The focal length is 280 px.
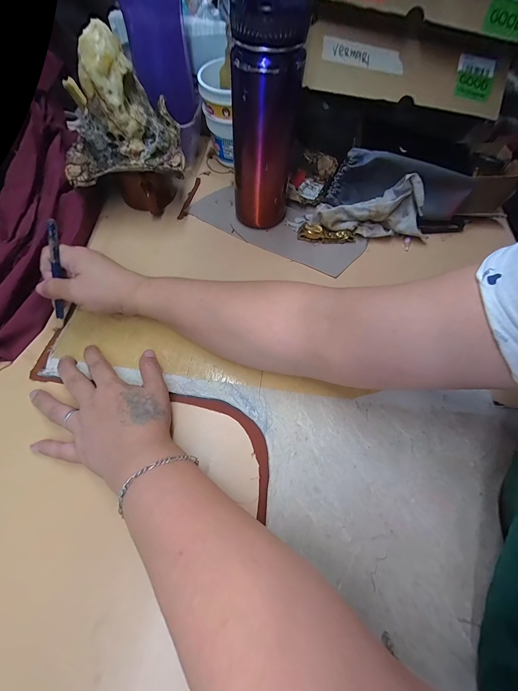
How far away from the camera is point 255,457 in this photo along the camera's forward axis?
25.4cm

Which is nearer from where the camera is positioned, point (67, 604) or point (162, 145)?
point (67, 604)

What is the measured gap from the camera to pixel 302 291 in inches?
9.97

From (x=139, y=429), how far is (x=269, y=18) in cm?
34.6

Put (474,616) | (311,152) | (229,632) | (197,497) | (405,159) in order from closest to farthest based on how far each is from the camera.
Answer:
(229,632), (197,497), (474,616), (405,159), (311,152)

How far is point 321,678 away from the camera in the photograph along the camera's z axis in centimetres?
11.5

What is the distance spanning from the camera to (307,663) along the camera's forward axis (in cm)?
11.8

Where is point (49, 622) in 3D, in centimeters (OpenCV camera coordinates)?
(-17.0, 22.5, 22.1)

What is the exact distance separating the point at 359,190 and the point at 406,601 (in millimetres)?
434

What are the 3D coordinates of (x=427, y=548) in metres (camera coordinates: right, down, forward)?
(0.134, 0.163, 0.227)

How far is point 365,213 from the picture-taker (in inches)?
14.63

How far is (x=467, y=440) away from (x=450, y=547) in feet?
0.31

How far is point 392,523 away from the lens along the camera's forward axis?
23.4 cm

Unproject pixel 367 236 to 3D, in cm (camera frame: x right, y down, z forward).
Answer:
(15.2, -15.2, 39.2)

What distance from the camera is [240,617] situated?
12.8 centimetres

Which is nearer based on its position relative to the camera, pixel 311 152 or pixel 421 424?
pixel 421 424

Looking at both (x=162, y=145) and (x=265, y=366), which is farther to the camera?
(x=162, y=145)

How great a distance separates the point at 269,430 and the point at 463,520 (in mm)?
177

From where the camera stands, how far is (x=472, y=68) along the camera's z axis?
36.0 centimetres

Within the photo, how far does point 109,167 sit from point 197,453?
34.6cm

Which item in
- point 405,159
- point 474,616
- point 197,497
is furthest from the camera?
point 405,159

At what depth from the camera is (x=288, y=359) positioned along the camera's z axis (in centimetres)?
25.2

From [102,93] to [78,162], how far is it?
0.09m
